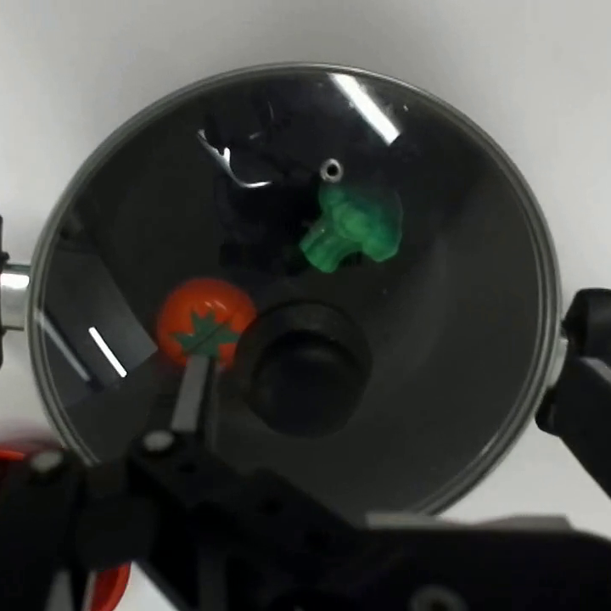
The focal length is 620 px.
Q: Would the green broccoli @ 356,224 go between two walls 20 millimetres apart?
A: No
